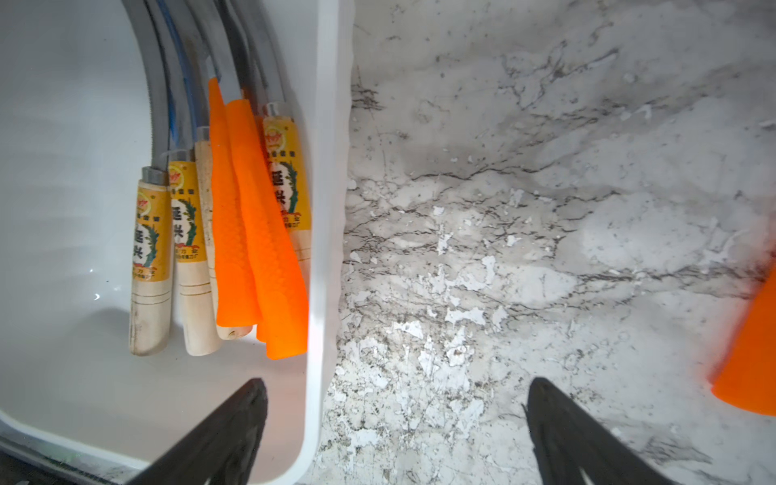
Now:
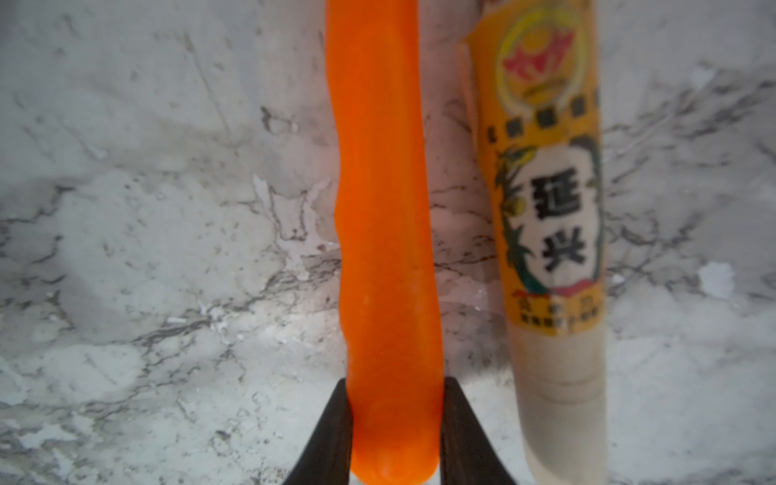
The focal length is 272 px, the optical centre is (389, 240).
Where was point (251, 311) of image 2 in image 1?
[661, 280]
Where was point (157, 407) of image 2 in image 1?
[555, 320]
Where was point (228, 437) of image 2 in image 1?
[582, 356]
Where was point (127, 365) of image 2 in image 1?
[563, 288]
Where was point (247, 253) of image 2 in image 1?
[682, 250]
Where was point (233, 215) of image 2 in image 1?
[689, 229]
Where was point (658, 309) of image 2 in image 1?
out of view
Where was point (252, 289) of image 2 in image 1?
[670, 269]
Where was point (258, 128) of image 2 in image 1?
[730, 197]
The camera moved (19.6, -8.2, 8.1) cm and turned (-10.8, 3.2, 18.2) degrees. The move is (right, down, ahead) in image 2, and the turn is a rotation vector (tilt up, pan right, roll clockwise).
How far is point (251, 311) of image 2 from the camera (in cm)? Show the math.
Same point in image 1: (661, 280)
Lens distortion: small
Without the rotation = (661, 280) rotated by (10.8, -3.2, -18.2) degrees = (628, 147)
Disparity in x = 628 − 251 = 377 px
Pixels from centre = 628 − 389 = 239 px
Depth = (focal length × move right − pixels from centre × move ahead) / disparity = (272 × 19.6 − 239 × 8.1) / 377 = (5331.2 − 1935.9) / 377 = 3395.3 / 377 = 9.0 cm
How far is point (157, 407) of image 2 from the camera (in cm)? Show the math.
Same point in image 1: (555, 320)
Lens distortion: small, but non-square pixels can throw off triangulation
Depth by eye ≈ 10.7 cm
